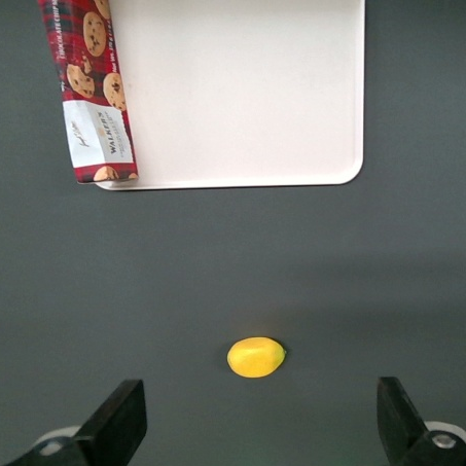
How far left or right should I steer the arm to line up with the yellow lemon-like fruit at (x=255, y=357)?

left by 32 mm

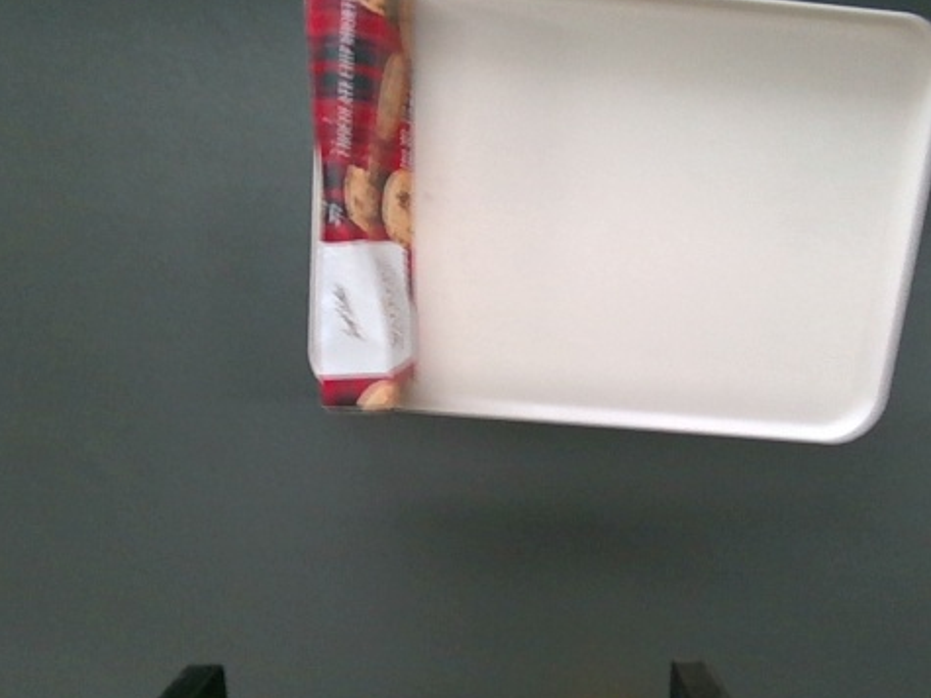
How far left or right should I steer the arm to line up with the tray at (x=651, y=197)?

right by 110 mm

